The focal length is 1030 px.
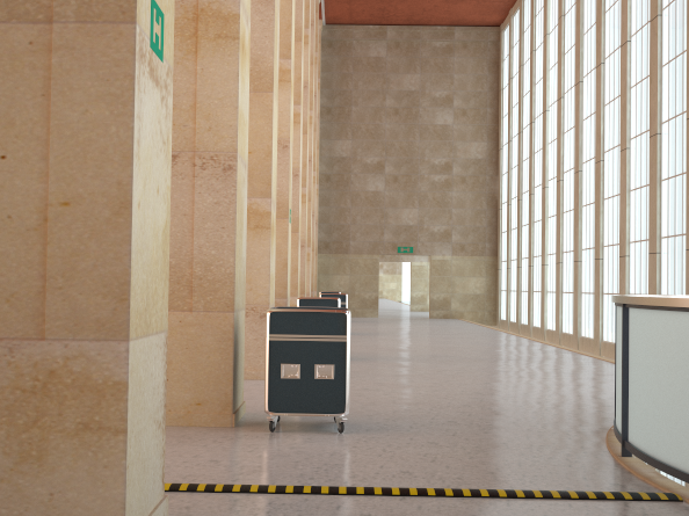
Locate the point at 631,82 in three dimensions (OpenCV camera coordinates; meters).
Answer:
(9.32, -5.69, 33.52)

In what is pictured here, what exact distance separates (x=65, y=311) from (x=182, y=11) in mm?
7617

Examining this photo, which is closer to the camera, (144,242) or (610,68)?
(144,242)

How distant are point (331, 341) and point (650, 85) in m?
21.5

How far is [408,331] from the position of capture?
42747 millimetres

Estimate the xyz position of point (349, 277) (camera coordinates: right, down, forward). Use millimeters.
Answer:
(299, 1163, 60550)

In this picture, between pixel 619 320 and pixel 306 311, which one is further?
pixel 306 311

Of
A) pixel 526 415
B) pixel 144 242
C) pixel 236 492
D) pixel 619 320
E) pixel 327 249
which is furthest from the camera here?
pixel 327 249

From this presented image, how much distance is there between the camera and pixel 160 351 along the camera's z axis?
7754 millimetres

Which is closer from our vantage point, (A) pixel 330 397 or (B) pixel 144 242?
(B) pixel 144 242

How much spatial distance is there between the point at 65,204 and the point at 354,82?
55225 mm

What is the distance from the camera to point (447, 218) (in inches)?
2388

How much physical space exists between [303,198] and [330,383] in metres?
27.2

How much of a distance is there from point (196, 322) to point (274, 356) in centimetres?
119

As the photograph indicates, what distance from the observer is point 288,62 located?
2654cm

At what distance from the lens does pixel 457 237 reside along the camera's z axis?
2388 inches

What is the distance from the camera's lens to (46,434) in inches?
259

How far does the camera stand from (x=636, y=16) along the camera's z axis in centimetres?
3300

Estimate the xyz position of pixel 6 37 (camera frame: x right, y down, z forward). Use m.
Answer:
(-2.22, -1.44, 6.67)

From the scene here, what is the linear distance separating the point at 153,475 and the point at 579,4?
36.5 metres

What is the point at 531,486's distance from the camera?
9.57 m

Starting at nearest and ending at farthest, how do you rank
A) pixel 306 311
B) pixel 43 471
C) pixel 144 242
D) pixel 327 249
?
pixel 43 471 → pixel 144 242 → pixel 306 311 → pixel 327 249

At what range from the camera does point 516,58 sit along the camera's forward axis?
55.7 metres
